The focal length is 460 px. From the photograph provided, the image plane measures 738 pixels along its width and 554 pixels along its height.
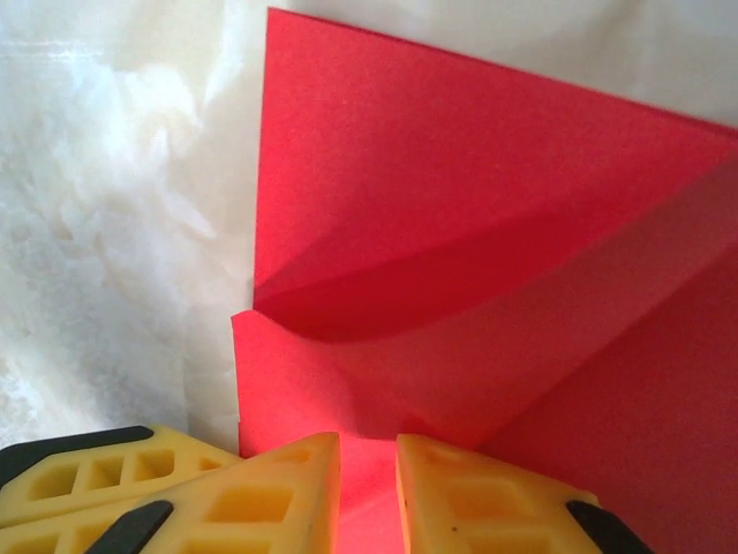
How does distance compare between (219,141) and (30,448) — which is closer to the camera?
(219,141)

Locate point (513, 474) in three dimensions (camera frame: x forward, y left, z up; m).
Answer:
(0.071, -0.023, -0.030)

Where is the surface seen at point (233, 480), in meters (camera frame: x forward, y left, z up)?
(0.070, 0.021, -0.031)

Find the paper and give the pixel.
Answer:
(461, 173)

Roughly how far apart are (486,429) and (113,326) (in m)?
0.125

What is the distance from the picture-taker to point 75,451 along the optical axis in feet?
0.394

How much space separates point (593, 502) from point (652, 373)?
2.0cm

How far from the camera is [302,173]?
8.1 cm

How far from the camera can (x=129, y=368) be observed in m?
0.153

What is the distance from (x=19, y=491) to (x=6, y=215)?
104 millimetres

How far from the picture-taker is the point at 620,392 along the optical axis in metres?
0.064

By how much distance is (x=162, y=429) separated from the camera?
0.132 metres

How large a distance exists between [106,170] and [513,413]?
113mm

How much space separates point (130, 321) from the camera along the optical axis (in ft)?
0.458

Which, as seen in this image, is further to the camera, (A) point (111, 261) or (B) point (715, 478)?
(A) point (111, 261)

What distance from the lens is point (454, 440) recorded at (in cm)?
8.4

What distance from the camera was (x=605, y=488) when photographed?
0.071 m

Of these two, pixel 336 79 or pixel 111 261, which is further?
pixel 111 261
